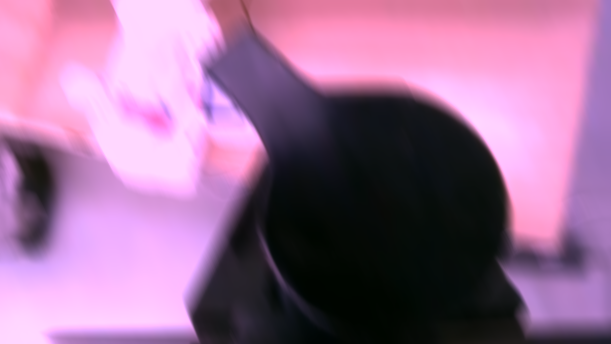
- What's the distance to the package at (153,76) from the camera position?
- I'd say 62.2 cm.
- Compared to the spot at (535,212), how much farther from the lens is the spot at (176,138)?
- Just about 13.7 cm.
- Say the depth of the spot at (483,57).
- The depth is 41.2 cm.
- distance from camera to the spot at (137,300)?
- It's 143.0 cm away.
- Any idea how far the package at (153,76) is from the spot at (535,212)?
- It's about 67.1 cm.
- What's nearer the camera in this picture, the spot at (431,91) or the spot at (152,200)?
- It looks like the spot at (431,91) is nearer.
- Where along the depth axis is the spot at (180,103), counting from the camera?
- Around 59.1 cm.
